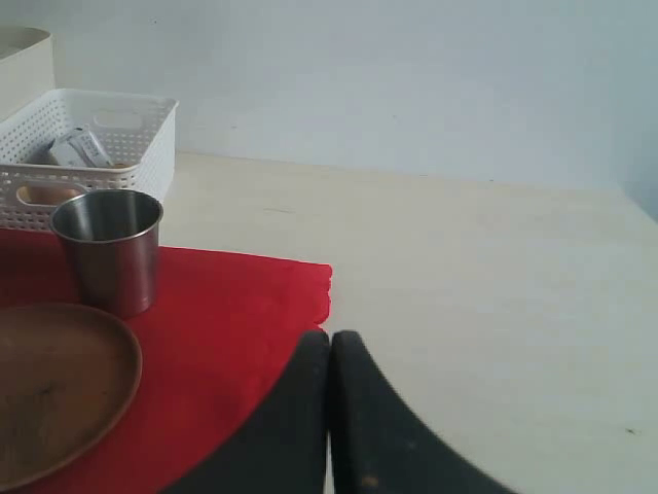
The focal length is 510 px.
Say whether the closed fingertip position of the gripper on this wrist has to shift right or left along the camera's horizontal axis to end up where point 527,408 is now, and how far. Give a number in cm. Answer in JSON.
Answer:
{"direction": "right", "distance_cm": 14.2}

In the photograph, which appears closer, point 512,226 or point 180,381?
point 180,381

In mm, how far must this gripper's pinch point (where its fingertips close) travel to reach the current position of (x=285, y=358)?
261

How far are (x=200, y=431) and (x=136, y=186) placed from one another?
0.762ft

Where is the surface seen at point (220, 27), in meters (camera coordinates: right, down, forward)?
(-0.128, -0.238, 0.612)

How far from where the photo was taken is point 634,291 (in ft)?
1.651

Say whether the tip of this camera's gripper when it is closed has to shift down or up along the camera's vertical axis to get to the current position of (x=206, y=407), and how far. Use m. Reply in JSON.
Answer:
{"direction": "down", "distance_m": 0.083}

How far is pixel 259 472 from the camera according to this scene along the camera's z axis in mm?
64

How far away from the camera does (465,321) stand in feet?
1.449

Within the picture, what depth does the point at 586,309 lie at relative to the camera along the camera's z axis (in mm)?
472

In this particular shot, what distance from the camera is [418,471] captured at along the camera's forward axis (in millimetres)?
65

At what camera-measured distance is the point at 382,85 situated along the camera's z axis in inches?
25.10

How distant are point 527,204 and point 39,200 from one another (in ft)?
1.798

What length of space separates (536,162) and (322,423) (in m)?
0.671

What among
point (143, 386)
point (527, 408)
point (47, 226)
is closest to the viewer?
point (143, 386)

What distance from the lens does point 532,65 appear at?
0.612 m

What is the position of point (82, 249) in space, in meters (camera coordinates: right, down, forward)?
(-0.167, 0.016, 0.349)

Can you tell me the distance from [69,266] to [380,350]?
24.2 cm

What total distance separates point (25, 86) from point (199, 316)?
1.133ft

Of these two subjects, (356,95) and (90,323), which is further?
(356,95)

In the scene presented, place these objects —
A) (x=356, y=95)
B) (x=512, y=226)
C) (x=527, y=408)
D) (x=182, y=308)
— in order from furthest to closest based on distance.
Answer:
(x=356, y=95) → (x=512, y=226) → (x=182, y=308) → (x=527, y=408)

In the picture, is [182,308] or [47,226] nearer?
[182,308]

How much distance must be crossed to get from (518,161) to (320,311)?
40.3cm

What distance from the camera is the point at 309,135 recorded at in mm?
680

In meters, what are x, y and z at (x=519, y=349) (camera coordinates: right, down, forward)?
(0.158, 0.101, 0.418)

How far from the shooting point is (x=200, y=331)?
0.386m

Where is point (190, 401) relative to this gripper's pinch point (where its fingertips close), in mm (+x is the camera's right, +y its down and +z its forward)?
(-90, 80, 211)
